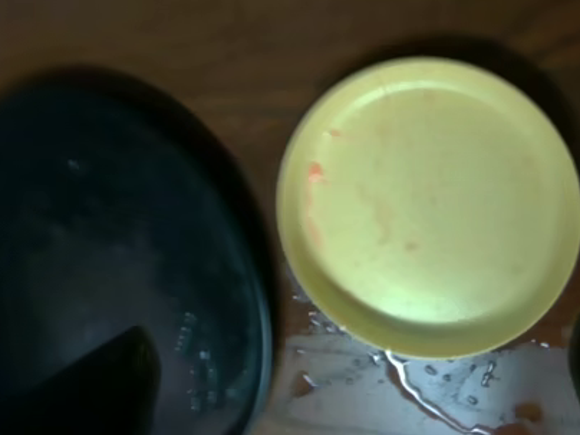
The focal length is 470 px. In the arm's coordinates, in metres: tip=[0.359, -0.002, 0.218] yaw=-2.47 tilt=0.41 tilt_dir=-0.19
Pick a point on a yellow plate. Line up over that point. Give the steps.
Yellow plate: at (429, 188)
Spot straight below the gripper: (444, 199)
Offset right in the picture: about -0.010 m
Offset up in the picture: about 0.007 m
Picture right, in the arm's axes = (cos(yaw), sin(yaw)) = (cos(-2.47), sin(-2.47)) = (-0.783, -0.622)
Picture up, in the arm's axes = (-sin(yaw), cos(yaw)) = (0.622, -0.783)
Move = offset right * picture right + offset up * picture up = -0.010 * (-0.783, -0.622) + 0.007 * (0.622, -0.783) = (0.012, 0.001) m
Goal = tip + move = (0.359, -0.002) + (0.012, 0.001) = (0.371, -0.001) m
Distance to move = sqrt(0.012^2 + 0.001^2) = 0.012 m
Lined up before moving (within 0.02 m)? 0.012 < 0.02, so yes
